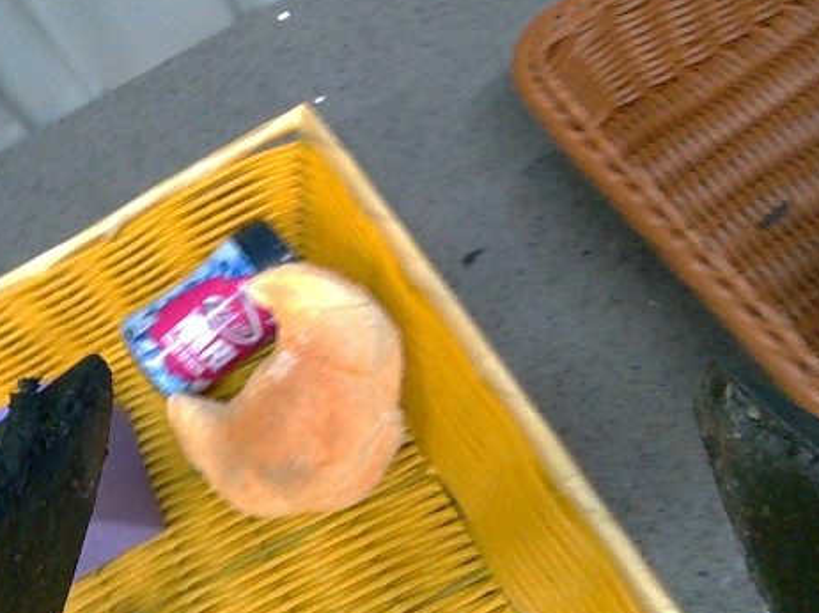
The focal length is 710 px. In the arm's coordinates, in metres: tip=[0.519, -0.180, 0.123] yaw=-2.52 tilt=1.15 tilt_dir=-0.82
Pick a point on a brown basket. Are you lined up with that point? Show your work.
Brown basket: pixel (713, 78)
Spot straight below the gripper: (483, 602)
Error right in the picture ≈ 0.132 m
Error up in the picture ≈ 0.215 m
Picture right, in the arm's axes = (cos(yaw), sin(yaw)) = (cos(-2.52), sin(-2.52)) = (-0.813, -0.582)
Picture up, in the arm's axes = (-sin(yaw), cos(yaw)) = (0.582, -0.813)
Move = error right × picture right + error up × picture up = 0.132 × (-0.813, -0.582) + 0.215 × (0.582, -0.813) = (0.018, -0.252) m
Target = tip + move = (0.519, -0.180) + (0.018, -0.252) = (0.537, -0.432) m
Length of the move = √(0.018² + (-0.252)²) = 0.253 m
Lined up (within 0.02 m)? 0.253 ≥ 0.02, so no
